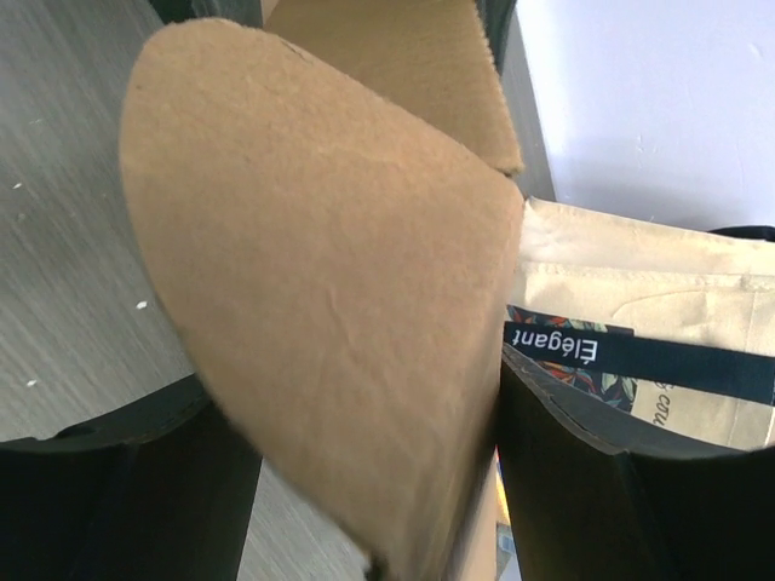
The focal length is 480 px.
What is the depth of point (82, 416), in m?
0.245
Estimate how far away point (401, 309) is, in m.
0.085
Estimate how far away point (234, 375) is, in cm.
7.5
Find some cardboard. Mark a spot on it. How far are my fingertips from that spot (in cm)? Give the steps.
Where the fingertips would meet: at (380, 347), depth ≈ 14.9 cm
Cardboard: at (329, 245), depth ≈ 8.4 cm
Forward = object depth - fingertip depth = 8.4 - 14.9 = -6.5 cm
Right of the fingertips ≈ -0.8 cm
Down from the fingertips ≈ -2.6 cm
Straight-line distance = √(forward² + right² + down²) = √((-6.5)² + (-0.8)² + (-2.6)²) = 7.0 cm
